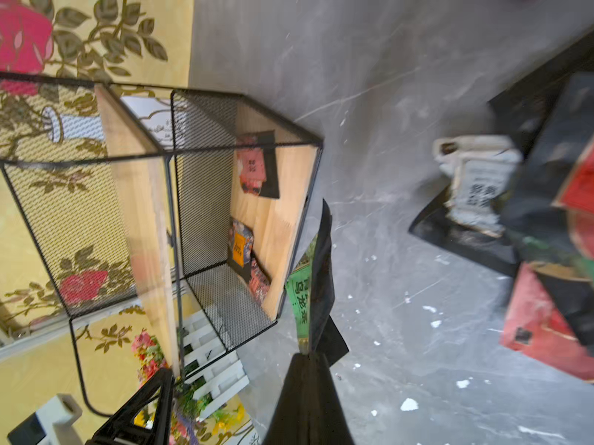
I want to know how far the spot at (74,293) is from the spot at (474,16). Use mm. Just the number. 955
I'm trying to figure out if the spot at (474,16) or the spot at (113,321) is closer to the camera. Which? spot at (474,16)
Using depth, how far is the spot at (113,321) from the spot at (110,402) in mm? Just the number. 203
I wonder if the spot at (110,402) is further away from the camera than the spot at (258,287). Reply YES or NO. YES
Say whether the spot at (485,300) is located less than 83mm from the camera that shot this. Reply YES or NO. NO
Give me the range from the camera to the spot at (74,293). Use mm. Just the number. 700
